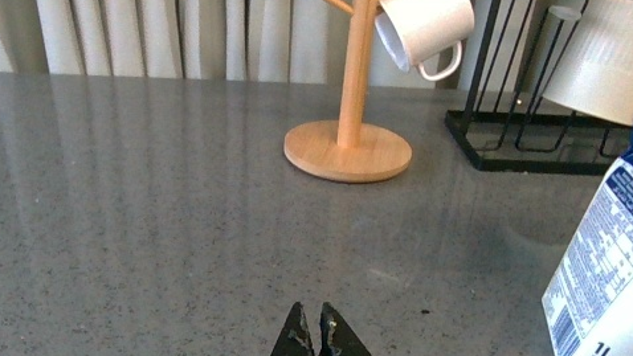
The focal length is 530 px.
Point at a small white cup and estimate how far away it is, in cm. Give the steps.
Position in the image: (424, 20)
Edge pixels: (386, 51), (472, 6)
Size in pixels = sqrt((472 - 386)^2 + (51 - 6)^2) = 97 px
Real size ≈ 8.8 cm
Distance from the camera = focal length * real size / size in pixels = 530 * 8.8 / 97 = 48.1 cm
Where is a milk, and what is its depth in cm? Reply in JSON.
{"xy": [625, 271], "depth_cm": 25.9}
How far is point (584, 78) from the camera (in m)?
0.470
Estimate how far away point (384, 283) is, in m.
0.364
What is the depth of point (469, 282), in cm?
36.8
